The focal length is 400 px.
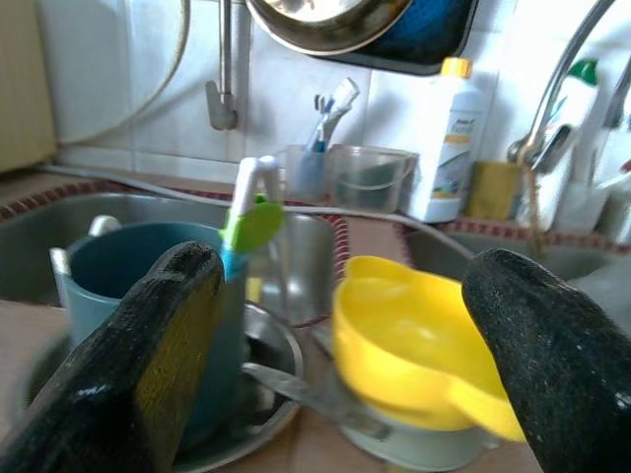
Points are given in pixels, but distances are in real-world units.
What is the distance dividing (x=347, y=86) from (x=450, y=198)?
0.717 feet

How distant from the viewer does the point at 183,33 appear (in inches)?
20.81

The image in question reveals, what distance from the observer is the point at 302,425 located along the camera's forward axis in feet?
0.74

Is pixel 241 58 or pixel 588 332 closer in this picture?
pixel 588 332

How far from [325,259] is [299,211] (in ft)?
0.28

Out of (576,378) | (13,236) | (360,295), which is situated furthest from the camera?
(13,236)

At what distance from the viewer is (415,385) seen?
0.18 m

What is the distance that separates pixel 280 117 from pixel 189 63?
0.16 m

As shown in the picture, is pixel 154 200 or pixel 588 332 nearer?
pixel 588 332

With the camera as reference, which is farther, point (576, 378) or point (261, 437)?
point (261, 437)

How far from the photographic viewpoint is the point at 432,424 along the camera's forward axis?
190mm

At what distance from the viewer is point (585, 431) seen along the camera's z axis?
61 mm

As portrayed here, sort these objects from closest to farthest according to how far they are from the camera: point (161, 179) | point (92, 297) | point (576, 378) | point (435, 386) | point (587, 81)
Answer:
point (576, 378) < point (92, 297) < point (435, 386) < point (587, 81) < point (161, 179)

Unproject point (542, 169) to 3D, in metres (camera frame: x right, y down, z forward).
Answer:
(0.329, -0.096, 0.576)

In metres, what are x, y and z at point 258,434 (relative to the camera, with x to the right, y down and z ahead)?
(-0.029, 0.099, 0.196)

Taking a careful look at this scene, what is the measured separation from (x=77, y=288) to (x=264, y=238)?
0.08 m

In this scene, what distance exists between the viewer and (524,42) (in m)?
0.59

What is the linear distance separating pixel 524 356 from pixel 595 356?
16 mm

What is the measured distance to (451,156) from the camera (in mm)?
554

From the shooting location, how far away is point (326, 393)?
0.786ft

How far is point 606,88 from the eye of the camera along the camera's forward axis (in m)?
0.60

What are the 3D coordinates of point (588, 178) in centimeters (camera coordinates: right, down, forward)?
(44.6, -9.3, 64.9)

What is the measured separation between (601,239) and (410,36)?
1.416ft
